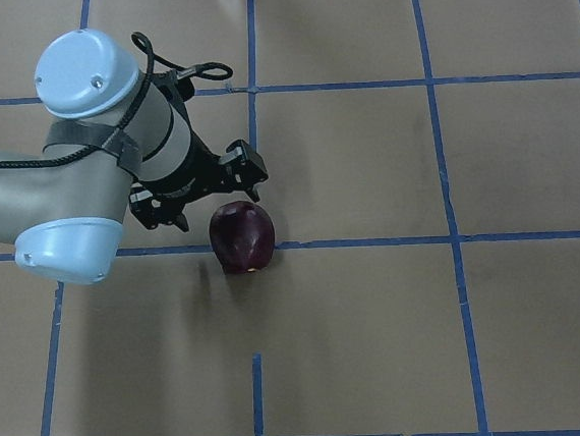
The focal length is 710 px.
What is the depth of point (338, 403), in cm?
79.8
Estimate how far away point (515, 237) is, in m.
0.868
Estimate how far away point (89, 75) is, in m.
0.541
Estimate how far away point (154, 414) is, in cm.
80.3
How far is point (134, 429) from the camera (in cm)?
79.9
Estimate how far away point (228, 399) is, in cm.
80.4
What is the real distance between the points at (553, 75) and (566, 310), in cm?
33.6
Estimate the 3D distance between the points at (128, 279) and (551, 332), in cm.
50.2
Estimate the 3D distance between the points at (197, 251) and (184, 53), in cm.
31.4
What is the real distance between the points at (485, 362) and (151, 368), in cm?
38.4
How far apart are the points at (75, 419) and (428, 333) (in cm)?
41.7
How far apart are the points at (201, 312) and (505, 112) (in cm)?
48.2
